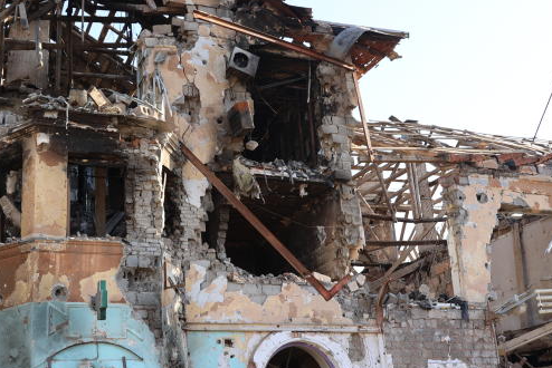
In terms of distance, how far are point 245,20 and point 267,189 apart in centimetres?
394

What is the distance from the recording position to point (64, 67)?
19.3 meters

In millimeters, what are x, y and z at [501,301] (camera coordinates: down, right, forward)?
(3051, 5764, 21843)

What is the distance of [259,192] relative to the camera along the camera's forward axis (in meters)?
17.2

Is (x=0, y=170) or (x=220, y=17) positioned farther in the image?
(x=220, y=17)

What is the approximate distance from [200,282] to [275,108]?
6.14 metres

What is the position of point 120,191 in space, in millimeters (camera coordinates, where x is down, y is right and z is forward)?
(147, -3258, 17032)

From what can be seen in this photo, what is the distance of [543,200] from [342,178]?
5.14 metres

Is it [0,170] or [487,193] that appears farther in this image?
[487,193]

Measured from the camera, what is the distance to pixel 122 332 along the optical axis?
45.7 feet

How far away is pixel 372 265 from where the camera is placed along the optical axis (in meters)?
20.2

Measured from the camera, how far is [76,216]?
16.0 metres

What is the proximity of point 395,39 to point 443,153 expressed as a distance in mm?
2817

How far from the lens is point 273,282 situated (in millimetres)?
16195

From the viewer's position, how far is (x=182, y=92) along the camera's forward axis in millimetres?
17247

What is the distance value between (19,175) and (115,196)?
7.97ft

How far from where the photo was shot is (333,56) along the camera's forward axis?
1893cm

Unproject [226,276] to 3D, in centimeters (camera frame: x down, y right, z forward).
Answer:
(178, -96, 1584)

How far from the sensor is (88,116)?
48.4 feet

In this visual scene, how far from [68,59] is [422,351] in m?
9.55
